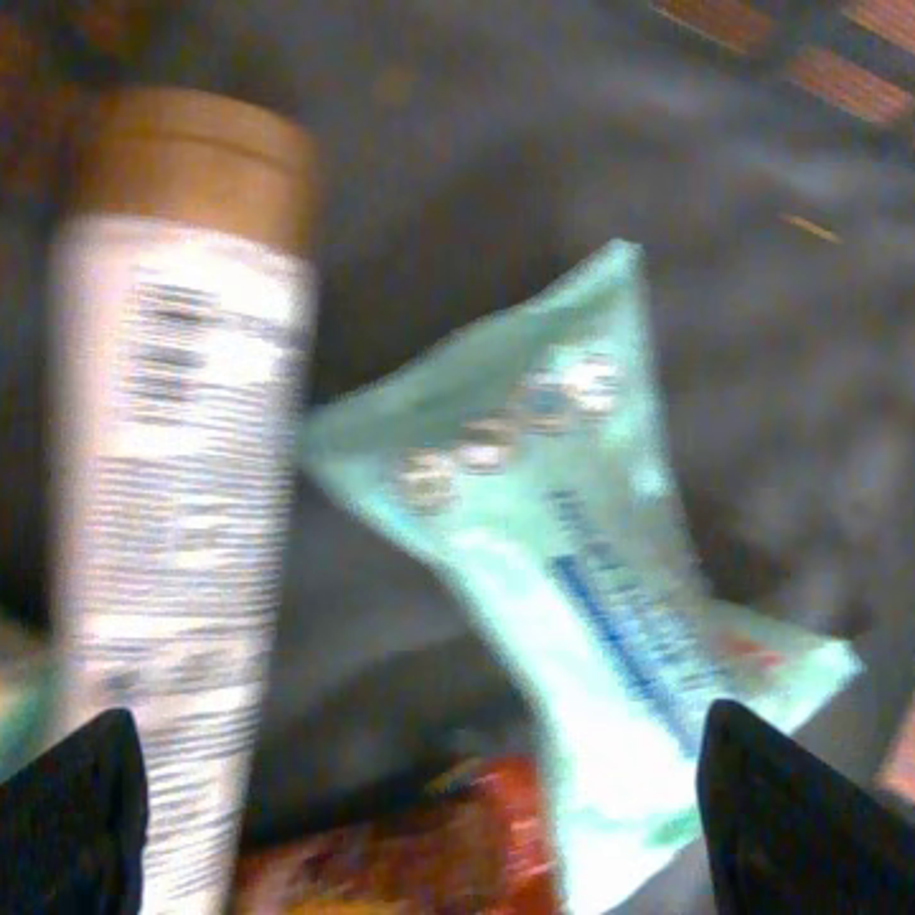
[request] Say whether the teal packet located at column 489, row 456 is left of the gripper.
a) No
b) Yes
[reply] a) No
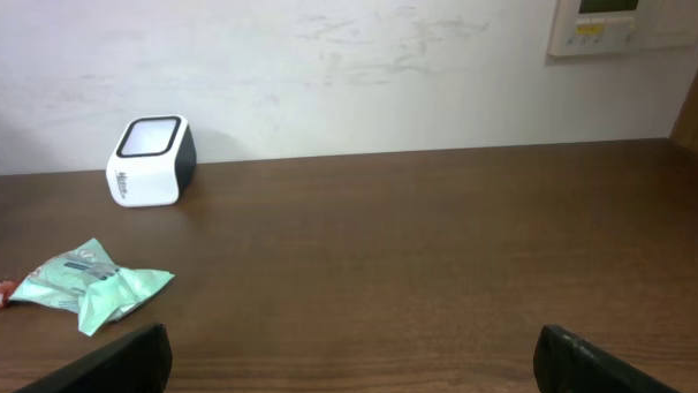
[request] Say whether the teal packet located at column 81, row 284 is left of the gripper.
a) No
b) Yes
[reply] b) Yes
